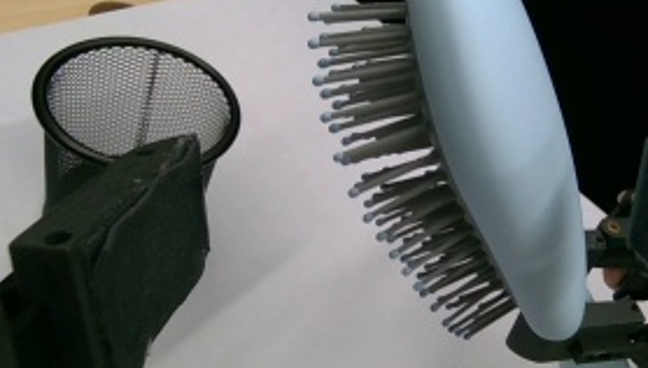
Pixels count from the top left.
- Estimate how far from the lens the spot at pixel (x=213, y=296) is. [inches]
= 12.1
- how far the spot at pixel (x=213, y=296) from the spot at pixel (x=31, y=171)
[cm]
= 13.0
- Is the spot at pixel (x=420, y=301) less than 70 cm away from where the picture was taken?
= Yes
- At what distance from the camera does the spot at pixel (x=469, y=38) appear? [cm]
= 9.2
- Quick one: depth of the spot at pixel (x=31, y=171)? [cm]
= 31.9
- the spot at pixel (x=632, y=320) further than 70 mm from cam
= Yes
